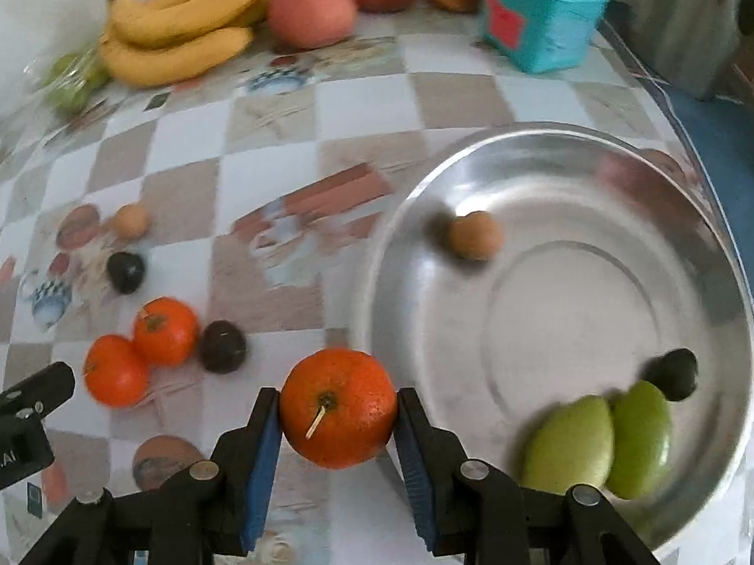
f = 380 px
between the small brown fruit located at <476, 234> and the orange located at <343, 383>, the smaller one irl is the small brown fruit.
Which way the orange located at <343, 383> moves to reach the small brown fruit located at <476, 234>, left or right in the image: right.
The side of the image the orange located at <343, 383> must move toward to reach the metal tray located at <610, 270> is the right.
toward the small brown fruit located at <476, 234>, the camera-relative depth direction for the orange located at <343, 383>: farther
